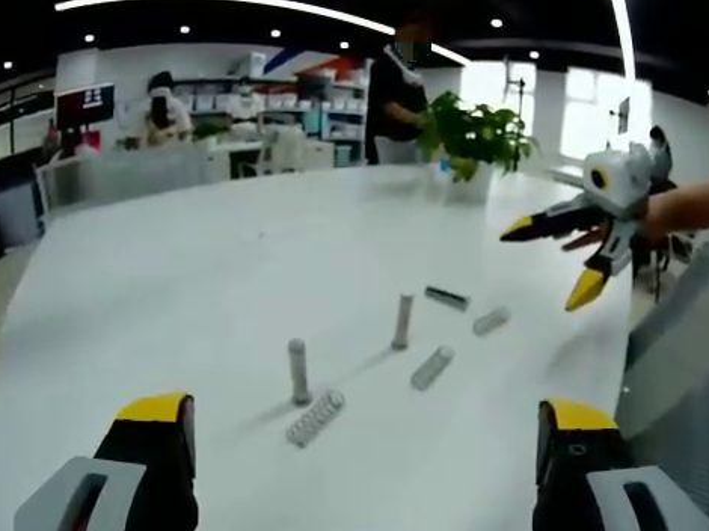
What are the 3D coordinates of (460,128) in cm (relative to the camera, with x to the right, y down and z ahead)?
(30.7, -39.8, 83.5)

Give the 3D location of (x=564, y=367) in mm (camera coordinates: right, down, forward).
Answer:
(211, 106, 261)

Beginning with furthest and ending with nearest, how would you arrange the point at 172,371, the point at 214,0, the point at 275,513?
1. the point at 214,0
2. the point at 172,371
3. the point at 275,513

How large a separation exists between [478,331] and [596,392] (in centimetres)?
14.8

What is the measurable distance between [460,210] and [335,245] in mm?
411

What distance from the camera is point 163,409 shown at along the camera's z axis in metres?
0.08

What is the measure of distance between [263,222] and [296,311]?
352 millimetres

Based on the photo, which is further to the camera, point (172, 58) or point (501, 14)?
point (172, 58)

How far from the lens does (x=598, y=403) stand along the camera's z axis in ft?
0.69

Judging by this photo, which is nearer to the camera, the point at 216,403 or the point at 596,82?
the point at 216,403

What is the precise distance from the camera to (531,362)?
0.27 meters

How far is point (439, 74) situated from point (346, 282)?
574.8 centimetres

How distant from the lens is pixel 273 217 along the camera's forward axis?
68.0cm

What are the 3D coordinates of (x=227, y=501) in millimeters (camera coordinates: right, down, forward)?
(-82, 148, 149)

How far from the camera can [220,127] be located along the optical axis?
329.7cm

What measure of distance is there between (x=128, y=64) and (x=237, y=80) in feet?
6.15

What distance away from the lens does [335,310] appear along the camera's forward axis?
14.27 inches

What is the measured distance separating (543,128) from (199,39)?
5.44 m

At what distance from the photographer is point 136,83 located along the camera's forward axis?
3.37 meters

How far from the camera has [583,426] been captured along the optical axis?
72 mm

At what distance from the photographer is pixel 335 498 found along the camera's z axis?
0.16 m

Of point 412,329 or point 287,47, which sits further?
point 287,47

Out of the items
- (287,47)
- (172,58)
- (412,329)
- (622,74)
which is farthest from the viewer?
(287,47)
